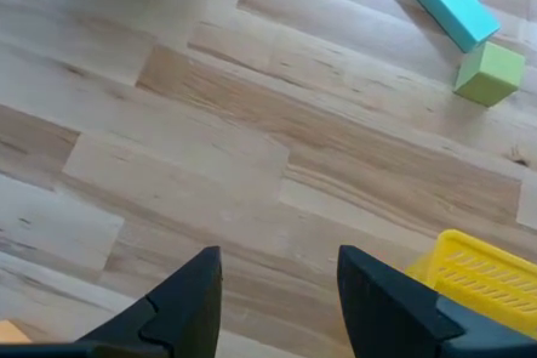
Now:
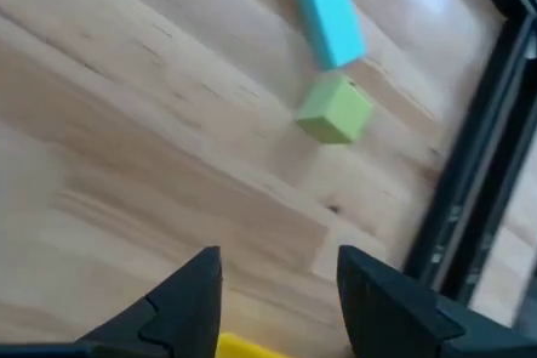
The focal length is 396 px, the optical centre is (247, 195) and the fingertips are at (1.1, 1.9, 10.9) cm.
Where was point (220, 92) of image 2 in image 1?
[386, 83]
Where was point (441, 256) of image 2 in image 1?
out of view
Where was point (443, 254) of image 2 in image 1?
out of view
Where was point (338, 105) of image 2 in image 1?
[490, 60]
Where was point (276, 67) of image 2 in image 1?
[426, 58]
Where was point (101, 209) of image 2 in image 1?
[318, 177]
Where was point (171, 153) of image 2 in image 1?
[361, 131]
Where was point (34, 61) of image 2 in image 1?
[260, 85]
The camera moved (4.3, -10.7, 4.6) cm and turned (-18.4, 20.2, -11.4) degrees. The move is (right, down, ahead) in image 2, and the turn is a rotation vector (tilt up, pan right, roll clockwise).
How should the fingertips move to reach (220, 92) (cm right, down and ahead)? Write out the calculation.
Match in image 1: (386, 83)
Lens distortion: small
With the camera's turn undone = (386, 83) rotated by (18.4, -20.2, 11.4) degrees = (283, -39)
Disparity in y = -39 - 92 = -131 px
Pixels from centre = -39 - 195 = -234 px
Depth = (focal length * move down - pixels from centre * move ahead) / disparity = (396 * (-10.7) - (-234) * 4.6) / (-131) = (-4237.2 - (-1076.4)) / (-131) = -3160.8 / (-131) = 24.1 cm
Right of the camera = (x - centre x) * depth / focal length = (220 - 247) * 24.1 / 396 = -1.6 cm
Down from the camera = (y - centre y) * depth / focal length = (92 - 195) * 24.1 / 396 = -6.3 cm
From the fingertips = (right, down, depth) - fingertips = (-1.6, -6.3, 24.1) - (1.1, 1.9, 10.9) = (-2.7, -8.2, 13.2) cm
Would closing now pinch that exact spot? no
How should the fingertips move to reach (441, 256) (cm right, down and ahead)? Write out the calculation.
Match in image 1: out of view, so can't triangulate
Depth: about 32.2 cm
Right of the camera = (x - centre x) * depth / focal length = (441 - 247) * 32.2 / 396 = 15.8 cm
Down from the camera = (y - centre y) * depth / focal length = (256 - 195) * 32.2 / 396 = 5.0 cm
From the fingertips = (right, down, depth) - fingertips = (15.8, 5.0, 32.2) - (1.1, 1.9, 10.9) = (14.7, 3.1, 21.3) cm
Would closing now pinch that exact spot? no
